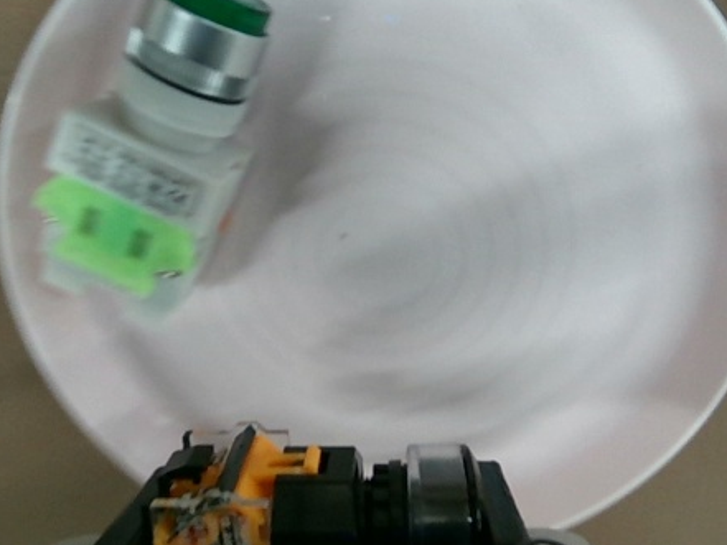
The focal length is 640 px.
**What's the depth of the green-and-silver push button at <159, 152> in this frame? Give it in centimeters.**
It's 13.2 centimetres away.

**Along the viewing direction, how far away is the spot at <88, 534>? Give it in centimeters.**
It's about 22.3 centimetres away.

**Work out how far the pink plate at <530, 185> is from the camera's viewpoint. Give it in centimeters.**
It's about 15.7 centimetres away.

